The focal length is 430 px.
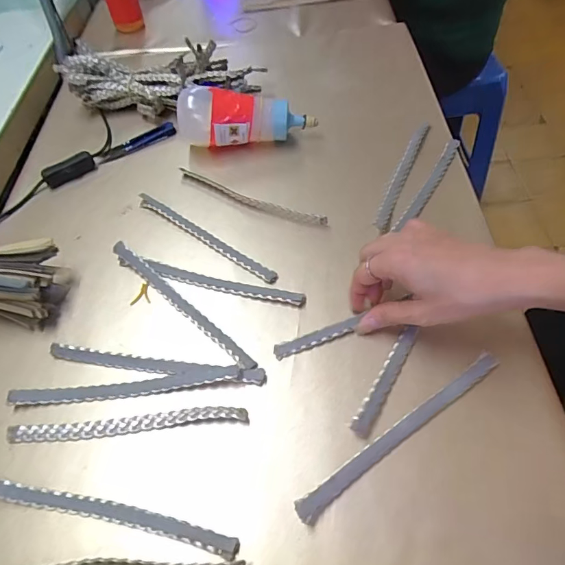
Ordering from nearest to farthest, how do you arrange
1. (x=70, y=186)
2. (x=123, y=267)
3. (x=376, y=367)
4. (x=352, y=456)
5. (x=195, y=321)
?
(x=352, y=456)
(x=376, y=367)
(x=195, y=321)
(x=123, y=267)
(x=70, y=186)

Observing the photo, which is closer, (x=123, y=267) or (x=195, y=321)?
(x=195, y=321)

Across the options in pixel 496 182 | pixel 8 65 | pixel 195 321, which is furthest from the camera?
pixel 496 182

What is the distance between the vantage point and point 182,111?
0.506 metres

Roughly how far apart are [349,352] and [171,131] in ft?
1.219

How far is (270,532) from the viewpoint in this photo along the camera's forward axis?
0.958 feet

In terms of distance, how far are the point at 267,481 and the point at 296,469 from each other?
23 millimetres

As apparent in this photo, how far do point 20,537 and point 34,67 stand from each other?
0.632 metres

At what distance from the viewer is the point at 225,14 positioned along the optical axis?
2.739 ft

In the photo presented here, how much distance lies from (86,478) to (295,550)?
0.161 m

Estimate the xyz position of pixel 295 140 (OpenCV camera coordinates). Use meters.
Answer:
(0.016, -0.174, 0.529)

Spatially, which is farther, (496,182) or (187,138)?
(496,182)

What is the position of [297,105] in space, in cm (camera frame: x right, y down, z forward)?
(2.1, -24.0, 58.2)

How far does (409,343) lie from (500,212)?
1.225 metres

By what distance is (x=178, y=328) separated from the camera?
1.271 ft

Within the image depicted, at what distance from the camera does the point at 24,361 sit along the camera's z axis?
375 millimetres

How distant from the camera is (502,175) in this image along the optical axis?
147.4 cm

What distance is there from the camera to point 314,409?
0.338 m

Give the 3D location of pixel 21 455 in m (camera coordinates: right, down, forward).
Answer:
(-0.201, 0.134, 0.332)

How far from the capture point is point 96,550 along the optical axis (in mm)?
291

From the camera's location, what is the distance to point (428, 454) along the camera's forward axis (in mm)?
309

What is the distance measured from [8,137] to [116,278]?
0.402m

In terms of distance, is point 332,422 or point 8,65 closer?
point 332,422
